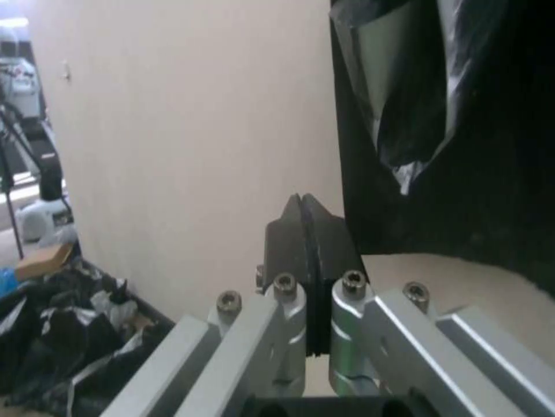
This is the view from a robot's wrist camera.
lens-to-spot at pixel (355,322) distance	93 mm
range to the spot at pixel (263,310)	81 mm
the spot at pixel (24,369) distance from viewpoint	839 mm
